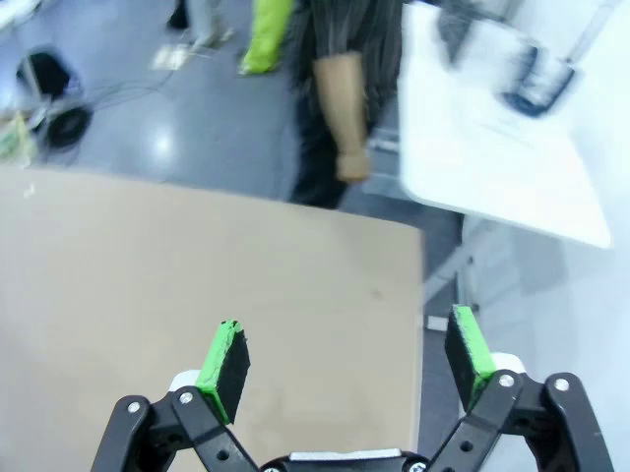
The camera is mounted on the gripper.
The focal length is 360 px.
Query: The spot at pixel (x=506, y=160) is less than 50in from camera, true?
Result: yes
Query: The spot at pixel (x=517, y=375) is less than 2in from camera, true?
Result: no
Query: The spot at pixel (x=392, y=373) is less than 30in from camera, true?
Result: yes
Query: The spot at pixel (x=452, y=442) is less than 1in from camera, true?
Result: no
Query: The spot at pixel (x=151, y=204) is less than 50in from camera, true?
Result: yes
